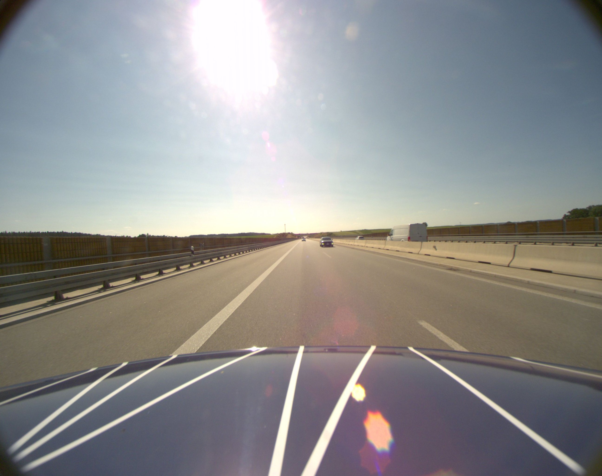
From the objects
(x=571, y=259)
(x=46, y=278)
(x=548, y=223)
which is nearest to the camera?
(x=46, y=278)

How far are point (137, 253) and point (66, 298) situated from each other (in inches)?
148

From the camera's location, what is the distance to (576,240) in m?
16.1

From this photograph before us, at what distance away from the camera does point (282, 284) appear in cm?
757

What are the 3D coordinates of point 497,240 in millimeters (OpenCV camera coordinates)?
(21013, 37, 22707)

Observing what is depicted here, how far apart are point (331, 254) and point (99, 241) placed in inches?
594

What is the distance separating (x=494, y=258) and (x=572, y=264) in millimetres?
2413

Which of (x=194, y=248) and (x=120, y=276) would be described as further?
(x=194, y=248)

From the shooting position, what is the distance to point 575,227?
680 inches

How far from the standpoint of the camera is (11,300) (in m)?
4.59

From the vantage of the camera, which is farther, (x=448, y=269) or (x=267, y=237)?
(x=267, y=237)

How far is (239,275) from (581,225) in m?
26.3

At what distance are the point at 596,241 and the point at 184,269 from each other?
27737 millimetres

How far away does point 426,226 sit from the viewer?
17.9 metres

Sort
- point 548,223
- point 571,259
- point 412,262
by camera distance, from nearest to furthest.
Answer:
point 571,259 < point 412,262 < point 548,223

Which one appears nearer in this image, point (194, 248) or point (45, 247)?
point (45, 247)

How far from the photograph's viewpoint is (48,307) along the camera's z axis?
5.49 meters

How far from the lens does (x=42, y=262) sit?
6.26 m

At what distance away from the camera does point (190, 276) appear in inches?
394

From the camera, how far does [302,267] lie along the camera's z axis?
465 inches

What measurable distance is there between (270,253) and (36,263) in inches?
683

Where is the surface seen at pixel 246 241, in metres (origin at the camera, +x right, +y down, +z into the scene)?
(-7.45, 0.09, 28.23)

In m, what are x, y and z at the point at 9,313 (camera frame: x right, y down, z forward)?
(-7.01, 1.75, 5.07)
